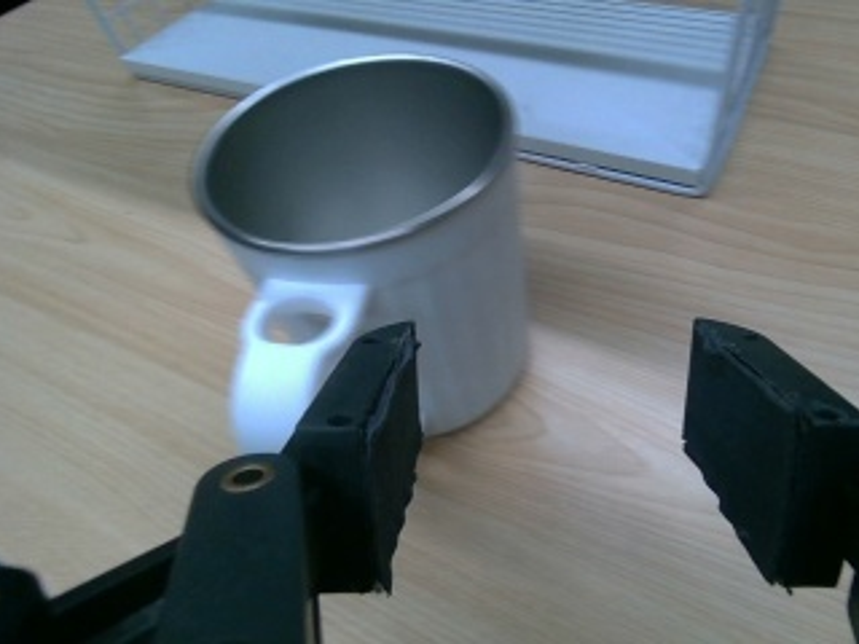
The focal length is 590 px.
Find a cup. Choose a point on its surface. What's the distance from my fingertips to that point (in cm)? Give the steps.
Where the fingertips would meet: pixel (549, 355), depth ≈ 11.2 cm
Cup: pixel (355, 167), depth ≈ 18.6 cm
Ahead = object depth - fingertip depth = 18.6 - 11.2 = 7.4 cm
Right of the fingertips ≈ -5.6 cm
Down from the fingertips ≈ -5.6 cm
Distance = √(ahead² + right² + down²) = √(7.4² + (-5.6)² + (-5.6)²) = 10.8 cm
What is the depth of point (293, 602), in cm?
4.9
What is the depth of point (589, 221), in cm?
27.2
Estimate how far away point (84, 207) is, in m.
0.32
